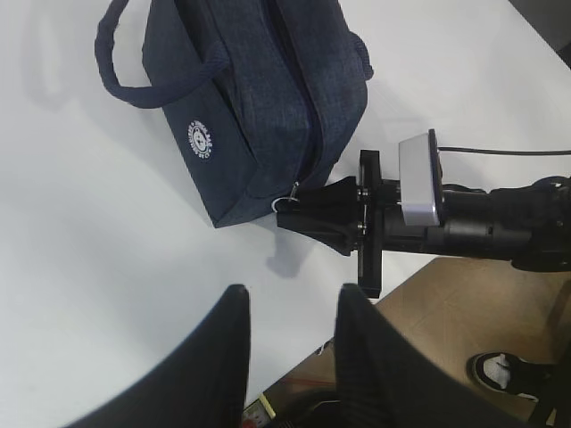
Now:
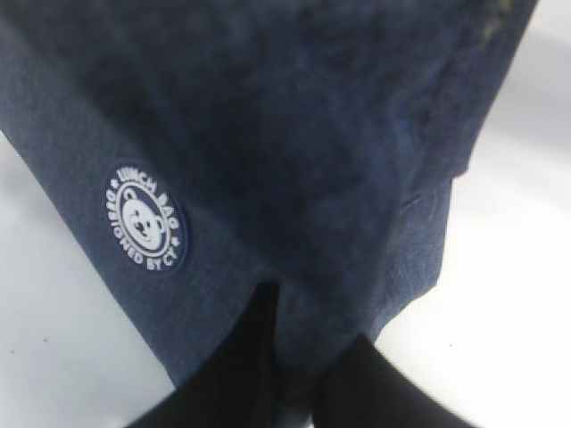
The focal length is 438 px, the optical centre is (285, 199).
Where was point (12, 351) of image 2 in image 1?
[125, 171]
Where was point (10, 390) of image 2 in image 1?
[120, 185]
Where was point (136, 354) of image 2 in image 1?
[173, 192]
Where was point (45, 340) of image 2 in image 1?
[139, 171]
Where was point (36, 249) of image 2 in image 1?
[145, 133]
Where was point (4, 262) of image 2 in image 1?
[131, 133]
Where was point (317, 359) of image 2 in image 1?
on the gripper
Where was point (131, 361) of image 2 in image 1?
[170, 194]
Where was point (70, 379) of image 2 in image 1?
[144, 190]
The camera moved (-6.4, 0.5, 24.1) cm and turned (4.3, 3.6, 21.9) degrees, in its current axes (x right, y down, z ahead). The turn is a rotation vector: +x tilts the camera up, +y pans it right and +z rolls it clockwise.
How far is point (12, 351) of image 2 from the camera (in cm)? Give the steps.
Same point in image 1: (125, 171)
Lens distortion: small
Without the rotation = (125, 171) rotated by (-4.3, -3.6, -21.9) degrees = (101, 272)
Parallax in x = 101 - 12 = 89 px
Pixels from centre = 101 - 285 = -184 px
Depth = (focal length * move right - pixels from centre * move ahead) / parallax = (438 * (-6.4) - (-184) * 24.1) / 89 = (-2803.2 - (-4434.4)) / 89 = 1631.2 / 89 = 18.3 cm
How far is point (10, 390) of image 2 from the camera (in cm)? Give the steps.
Same point in image 1: (120, 185)
Lens distortion: small
Without the rotation = (120, 185) rotated by (-4.3, -3.6, -21.9) degrees = (101, 287)
Parallax in y = 287 - 390 = -103 px
Pixels from centre = 287 - 199 = 88 px
Depth = (focal length * move down - pixels from centre * move ahead) / parallax = (438 * 0.5 - 88 * 24.1) / (-103) = (219 - 2120.8) / (-103) = -1901.8 / (-103) = 18.5 cm
